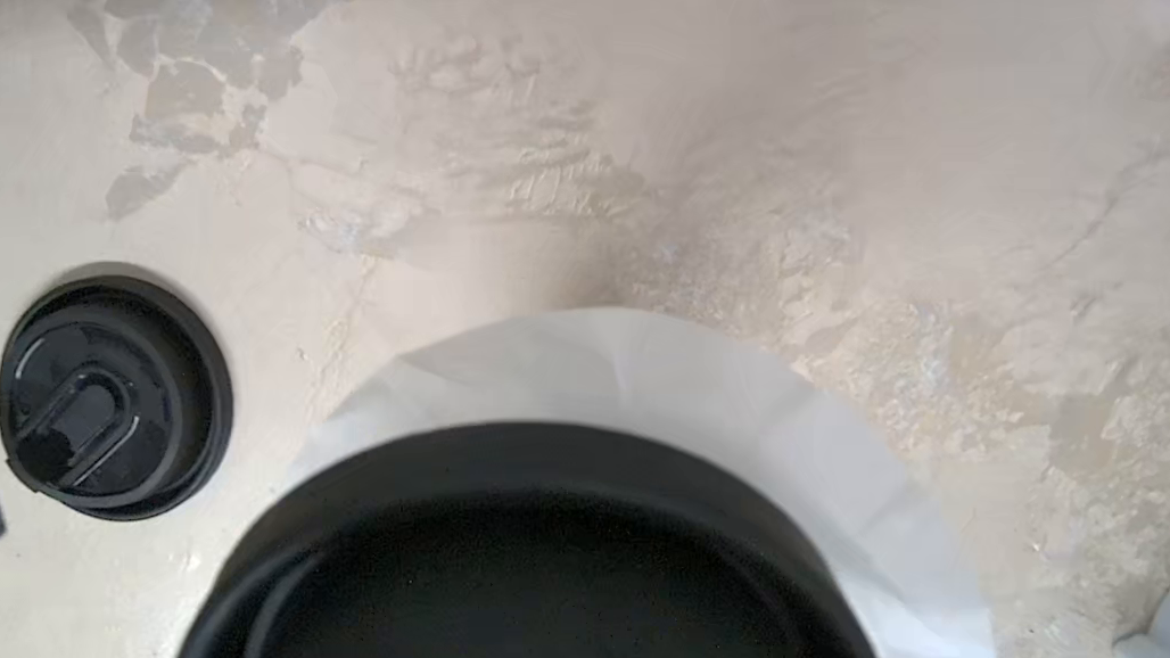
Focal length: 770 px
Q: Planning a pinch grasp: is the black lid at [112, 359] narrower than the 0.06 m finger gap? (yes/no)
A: no
